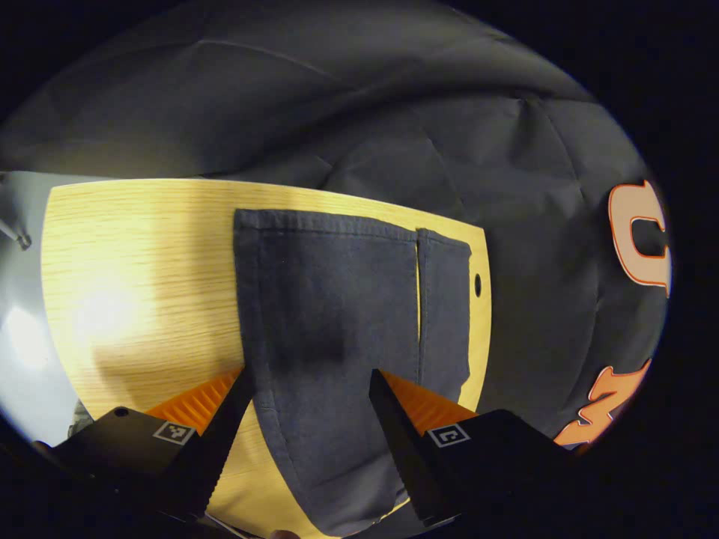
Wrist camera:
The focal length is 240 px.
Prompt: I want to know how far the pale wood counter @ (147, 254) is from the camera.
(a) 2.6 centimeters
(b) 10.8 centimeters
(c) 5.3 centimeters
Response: b

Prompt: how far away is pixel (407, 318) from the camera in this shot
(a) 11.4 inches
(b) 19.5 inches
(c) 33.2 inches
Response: a

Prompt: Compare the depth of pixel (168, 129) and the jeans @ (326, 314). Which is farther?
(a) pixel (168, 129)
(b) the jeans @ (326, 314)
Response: a

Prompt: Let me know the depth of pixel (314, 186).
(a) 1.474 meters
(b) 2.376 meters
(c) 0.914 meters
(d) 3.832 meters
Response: c

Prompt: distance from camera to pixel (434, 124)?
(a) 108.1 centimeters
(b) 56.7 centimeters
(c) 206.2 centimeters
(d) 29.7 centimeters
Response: b

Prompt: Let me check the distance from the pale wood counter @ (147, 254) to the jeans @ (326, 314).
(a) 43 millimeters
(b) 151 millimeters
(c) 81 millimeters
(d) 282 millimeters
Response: b

